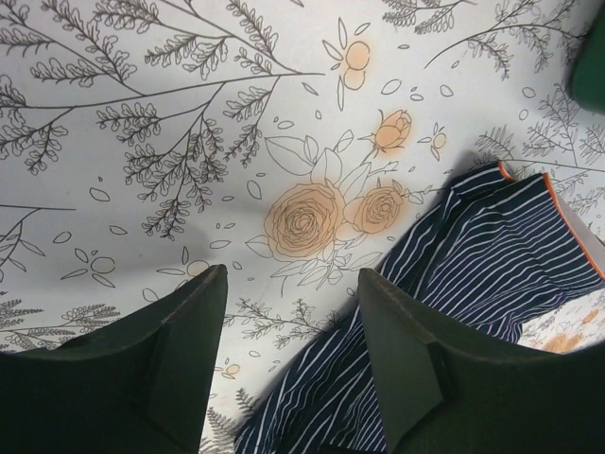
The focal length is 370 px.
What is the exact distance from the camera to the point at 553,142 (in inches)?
8.46

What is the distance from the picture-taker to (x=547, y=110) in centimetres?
19.9

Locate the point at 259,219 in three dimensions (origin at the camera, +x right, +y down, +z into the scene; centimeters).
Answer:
(-1.5, -0.5, 15.9)

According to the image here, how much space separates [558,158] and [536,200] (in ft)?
0.220

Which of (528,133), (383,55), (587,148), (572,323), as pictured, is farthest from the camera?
(572,323)

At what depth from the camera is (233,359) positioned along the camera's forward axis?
0.197 m

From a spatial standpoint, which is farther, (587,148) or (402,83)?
(587,148)

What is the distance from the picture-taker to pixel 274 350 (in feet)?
0.677

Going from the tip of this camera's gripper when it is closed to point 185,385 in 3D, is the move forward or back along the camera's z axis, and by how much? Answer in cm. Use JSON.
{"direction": "back", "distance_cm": 5.3}

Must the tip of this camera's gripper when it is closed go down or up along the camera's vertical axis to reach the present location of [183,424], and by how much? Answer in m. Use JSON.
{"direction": "down", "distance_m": 0.032}

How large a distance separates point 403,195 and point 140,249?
125mm

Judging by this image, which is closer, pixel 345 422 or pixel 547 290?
pixel 345 422

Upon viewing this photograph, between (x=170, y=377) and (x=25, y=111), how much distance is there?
0.089 m

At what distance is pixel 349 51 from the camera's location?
138mm

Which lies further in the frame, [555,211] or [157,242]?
[555,211]

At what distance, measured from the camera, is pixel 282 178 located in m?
0.154

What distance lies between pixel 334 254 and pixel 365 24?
10.3 centimetres

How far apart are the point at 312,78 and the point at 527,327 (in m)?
0.317

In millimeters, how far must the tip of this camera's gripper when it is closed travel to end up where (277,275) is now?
31

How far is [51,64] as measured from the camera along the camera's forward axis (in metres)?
0.105

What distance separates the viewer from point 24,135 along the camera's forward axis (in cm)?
11.1

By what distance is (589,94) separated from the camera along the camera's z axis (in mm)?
183

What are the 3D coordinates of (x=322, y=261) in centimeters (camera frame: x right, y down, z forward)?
(1.4, 1.6, 18.7)

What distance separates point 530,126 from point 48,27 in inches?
8.64

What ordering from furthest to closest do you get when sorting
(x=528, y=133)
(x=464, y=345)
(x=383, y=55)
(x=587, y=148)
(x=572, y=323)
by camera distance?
1. (x=572, y=323)
2. (x=587, y=148)
3. (x=528, y=133)
4. (x=383, y=55)
5. (x=464, y=345)

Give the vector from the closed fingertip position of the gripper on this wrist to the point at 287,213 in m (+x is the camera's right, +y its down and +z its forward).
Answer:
(-0.002, -0.026, 0.014)

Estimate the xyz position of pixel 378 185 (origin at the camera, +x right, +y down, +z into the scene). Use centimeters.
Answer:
(4.0, -2.1, 17.7)
